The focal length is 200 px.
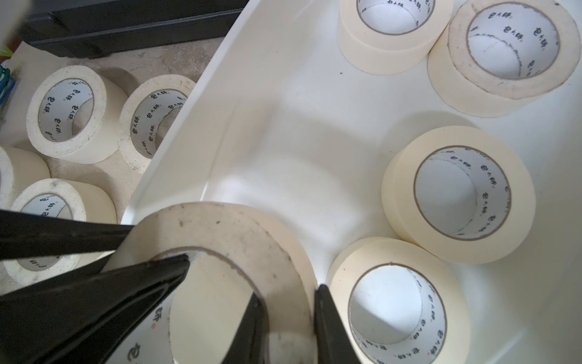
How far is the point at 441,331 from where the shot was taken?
17.1cm

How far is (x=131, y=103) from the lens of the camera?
9.54 inches

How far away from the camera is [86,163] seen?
27.3 cm

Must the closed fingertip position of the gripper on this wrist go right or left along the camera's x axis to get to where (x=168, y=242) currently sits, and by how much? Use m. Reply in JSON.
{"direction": "left", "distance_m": 0.054}

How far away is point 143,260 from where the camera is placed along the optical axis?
92 millimetres

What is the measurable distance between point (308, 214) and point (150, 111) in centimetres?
22.9

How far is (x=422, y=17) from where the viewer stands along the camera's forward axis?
0.237m

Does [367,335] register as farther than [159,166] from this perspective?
Yes

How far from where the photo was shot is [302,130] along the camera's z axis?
0.245 m

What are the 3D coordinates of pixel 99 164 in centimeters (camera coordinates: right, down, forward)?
(-25.8, -2.2, 27.7)

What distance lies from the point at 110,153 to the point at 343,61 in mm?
325

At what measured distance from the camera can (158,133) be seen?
0.273m

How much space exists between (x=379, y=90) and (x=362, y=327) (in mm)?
242

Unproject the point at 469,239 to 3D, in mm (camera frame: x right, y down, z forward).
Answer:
(155, 47, 176)

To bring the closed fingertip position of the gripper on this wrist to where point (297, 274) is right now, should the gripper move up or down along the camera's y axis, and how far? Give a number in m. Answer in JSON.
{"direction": "up", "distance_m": 0.018}

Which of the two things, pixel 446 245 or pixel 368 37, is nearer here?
pixel 446 245

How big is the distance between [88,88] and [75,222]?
0.300 metres

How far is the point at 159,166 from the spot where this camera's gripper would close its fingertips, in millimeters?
139

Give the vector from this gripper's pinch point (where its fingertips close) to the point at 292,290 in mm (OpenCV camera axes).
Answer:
(0, -12, -18)

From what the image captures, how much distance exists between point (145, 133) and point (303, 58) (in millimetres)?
218

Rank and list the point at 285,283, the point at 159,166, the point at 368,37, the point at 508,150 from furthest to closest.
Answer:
the point at 368,37
the point at 508,150
the point at 159,166
the point at 285,283

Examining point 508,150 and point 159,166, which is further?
point 508,150

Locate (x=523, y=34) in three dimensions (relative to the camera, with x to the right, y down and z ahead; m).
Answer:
(0.250, -0.147, 0.218)

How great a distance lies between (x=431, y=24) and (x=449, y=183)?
0.511 ft

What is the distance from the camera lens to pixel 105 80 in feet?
0.851

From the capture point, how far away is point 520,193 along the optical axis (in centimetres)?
17.6

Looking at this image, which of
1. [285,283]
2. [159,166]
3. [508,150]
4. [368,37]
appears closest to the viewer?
[285,283]
